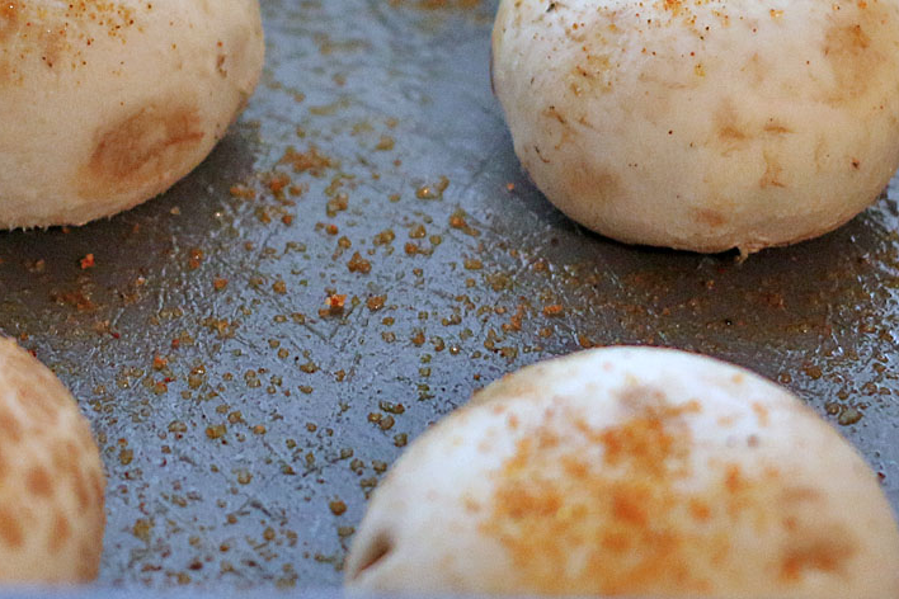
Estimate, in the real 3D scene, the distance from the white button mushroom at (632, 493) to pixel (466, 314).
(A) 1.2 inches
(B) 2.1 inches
B
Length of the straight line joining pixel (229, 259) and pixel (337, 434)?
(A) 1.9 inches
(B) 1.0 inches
B
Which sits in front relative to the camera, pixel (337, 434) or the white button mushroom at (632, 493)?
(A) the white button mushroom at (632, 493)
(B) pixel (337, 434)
A
